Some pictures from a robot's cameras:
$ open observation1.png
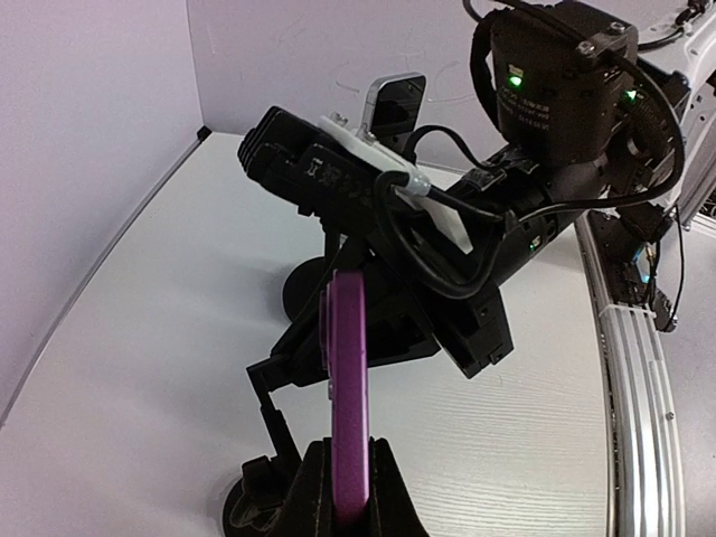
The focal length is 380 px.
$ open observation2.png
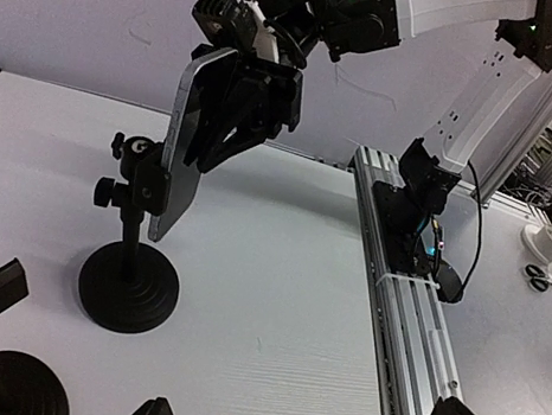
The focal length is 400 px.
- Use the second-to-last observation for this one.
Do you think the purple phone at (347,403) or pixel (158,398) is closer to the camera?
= purple phone at (347,403)
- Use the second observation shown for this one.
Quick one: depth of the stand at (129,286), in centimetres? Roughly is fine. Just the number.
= 40
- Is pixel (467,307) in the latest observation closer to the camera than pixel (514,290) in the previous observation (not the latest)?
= nope
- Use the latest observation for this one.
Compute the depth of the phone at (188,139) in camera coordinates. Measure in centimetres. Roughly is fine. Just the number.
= 26
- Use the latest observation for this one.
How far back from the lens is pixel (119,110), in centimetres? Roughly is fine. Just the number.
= 65
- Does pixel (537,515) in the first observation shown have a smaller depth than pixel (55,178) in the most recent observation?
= yep
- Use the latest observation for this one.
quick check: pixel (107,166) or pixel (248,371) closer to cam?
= pixel (248,371)
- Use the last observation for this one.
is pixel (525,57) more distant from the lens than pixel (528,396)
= nope
